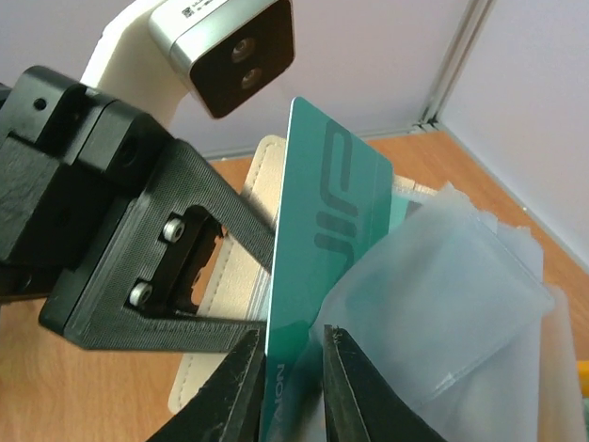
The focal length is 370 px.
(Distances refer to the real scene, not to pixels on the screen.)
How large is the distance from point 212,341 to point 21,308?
369mm

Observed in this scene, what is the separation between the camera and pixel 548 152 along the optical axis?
55.7 cm

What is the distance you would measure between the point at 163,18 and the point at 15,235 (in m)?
0.075

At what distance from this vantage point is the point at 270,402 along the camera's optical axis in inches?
2.35

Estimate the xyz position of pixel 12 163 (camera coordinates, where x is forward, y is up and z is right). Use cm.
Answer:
(8.7, 1.4, -6.7)

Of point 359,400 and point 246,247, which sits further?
point 246,247

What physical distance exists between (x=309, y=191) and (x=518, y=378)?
8.7cm

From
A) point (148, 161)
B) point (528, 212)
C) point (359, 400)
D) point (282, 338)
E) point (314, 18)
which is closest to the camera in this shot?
point (359, 400)

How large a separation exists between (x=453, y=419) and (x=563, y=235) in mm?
573

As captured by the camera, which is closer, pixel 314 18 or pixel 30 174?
pixel 30 174

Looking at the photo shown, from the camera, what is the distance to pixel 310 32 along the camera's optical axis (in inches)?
21.55

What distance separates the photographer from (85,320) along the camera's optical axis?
10.3cm

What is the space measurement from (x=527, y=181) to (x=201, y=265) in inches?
24.73

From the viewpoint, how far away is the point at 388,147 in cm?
64.4

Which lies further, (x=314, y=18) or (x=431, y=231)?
(x=314, y=18)

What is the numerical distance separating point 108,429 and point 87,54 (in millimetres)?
433

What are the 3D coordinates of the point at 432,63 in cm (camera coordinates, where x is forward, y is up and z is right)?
(67.2, 28.9, 25.3)

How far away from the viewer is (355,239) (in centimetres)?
11.4

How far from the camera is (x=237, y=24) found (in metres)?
0.111

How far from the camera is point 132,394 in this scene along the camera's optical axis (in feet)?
1.101

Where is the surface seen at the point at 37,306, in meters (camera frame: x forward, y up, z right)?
(0.378, -0.088, -0.265)

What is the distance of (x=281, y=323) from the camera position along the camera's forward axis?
3.46 inches

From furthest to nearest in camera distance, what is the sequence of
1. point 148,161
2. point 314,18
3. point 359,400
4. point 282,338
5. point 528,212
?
1. point 528,212
2. point 314,18
3. point 148,161
4. point 282,338
5. point 359,400
